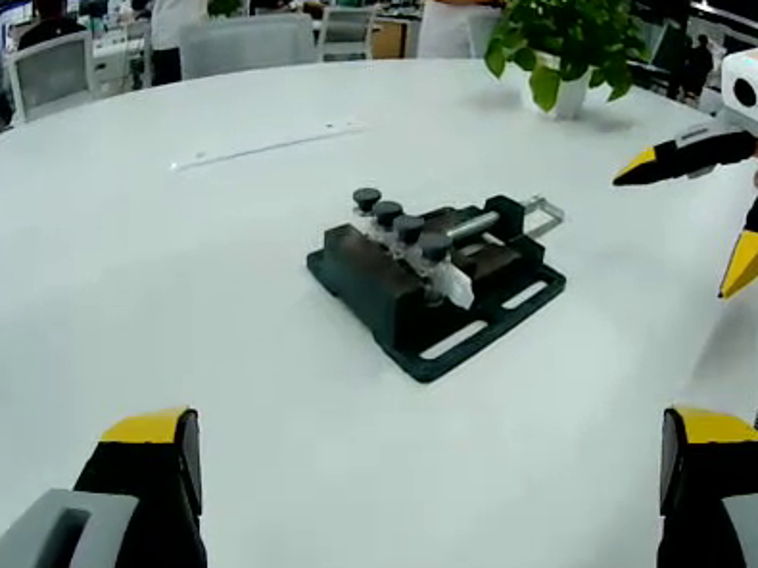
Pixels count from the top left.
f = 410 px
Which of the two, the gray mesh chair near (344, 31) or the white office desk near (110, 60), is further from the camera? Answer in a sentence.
Seen from the camera, of the gray mesh chair near (344, 31) and the white office desk near (110, 60) the further one is the gray mesh chair.
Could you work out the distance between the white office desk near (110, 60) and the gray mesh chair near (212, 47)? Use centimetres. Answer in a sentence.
As the crow flies, the white office desk near (110, 60) to the gray mesh chair near (212, 47) is 143.4 centimetres.
